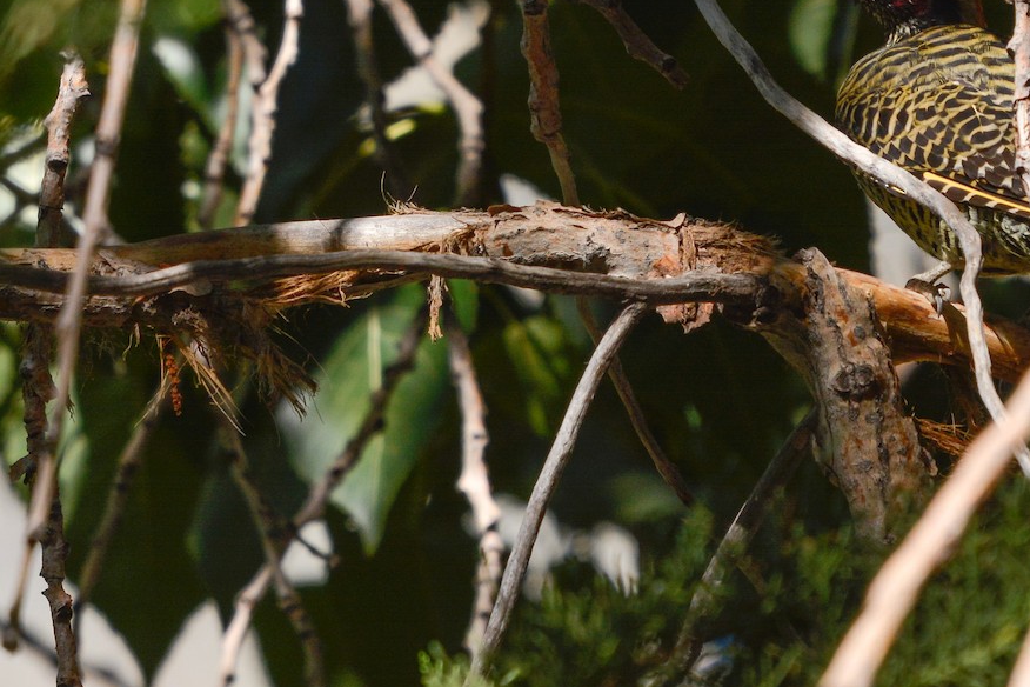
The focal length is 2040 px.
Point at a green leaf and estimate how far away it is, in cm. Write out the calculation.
Position in the image: (350, 412)
Endpoints: (365, 545), (405, 287)
Apparent span = sqrt((405 - 365)**2 + (545 - 287)**2) = 261 px
Actual span ~ 11.2 cm
Depth = focal length * actual span / apparent span = 2040 * 11.2 / 261 = 87.5 cm
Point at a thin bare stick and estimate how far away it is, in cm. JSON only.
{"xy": [801, 111], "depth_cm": 65.3}
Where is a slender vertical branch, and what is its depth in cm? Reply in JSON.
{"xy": [532, 25], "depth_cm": 69.4}
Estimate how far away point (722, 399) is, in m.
0.884
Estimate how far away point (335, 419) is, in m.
0.876
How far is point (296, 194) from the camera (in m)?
0.898
